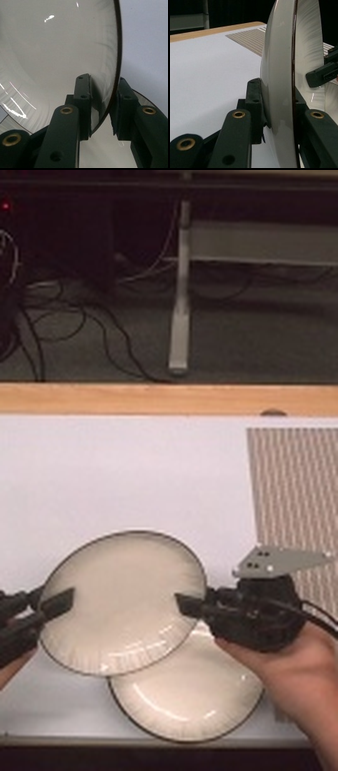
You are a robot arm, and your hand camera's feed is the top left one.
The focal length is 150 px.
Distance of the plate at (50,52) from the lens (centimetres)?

14.2cm

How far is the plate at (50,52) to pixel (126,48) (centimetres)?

14.4cm

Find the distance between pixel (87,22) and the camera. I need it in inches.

4.6in

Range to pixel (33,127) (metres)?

0.168m

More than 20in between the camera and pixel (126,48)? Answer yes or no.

no

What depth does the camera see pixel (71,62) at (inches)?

5.3in

